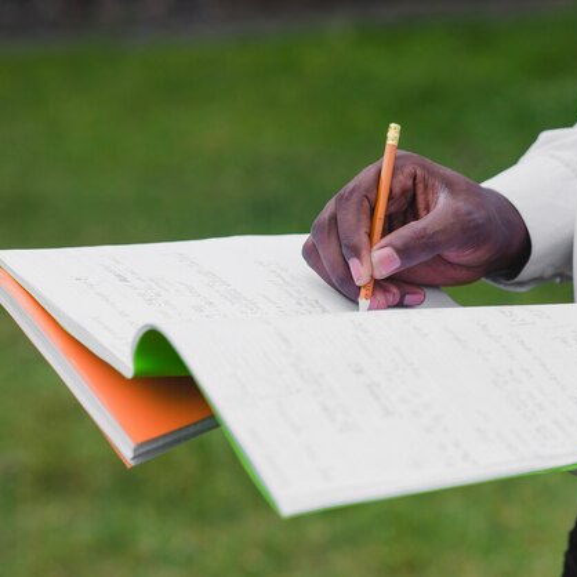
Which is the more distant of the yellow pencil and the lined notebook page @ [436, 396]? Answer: the yellow pencil
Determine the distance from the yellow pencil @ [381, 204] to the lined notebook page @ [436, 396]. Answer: Straight line: 21.2 centimeters.
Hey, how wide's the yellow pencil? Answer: About 0.6 centimeters, judging by the image.
